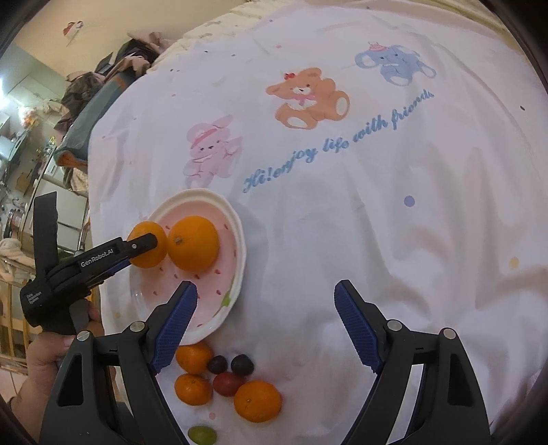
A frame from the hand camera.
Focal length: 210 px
straight-line distance pixel (106, 306) to pixel (233, 359) (inches): 10.5
straight-line distance pixel (142, 98) to pixel (103, 304) (inches): 23.1
straight-line distance pixel (310, 261) to pixel (438, 181) (inches): 5.7
pixel (103, 304) to pixel (438, 181) depth separation (inches): 5.7
distance camera to pixel (295, 242) (inches): 7.7
depth reading for pixel (233, 359) (inches): 7.2
extra camera distance pixel (106, 306) compared to pixel (310, 261) (inches): 3.6
pixel (142, 98) camera distance (inches): 19.1
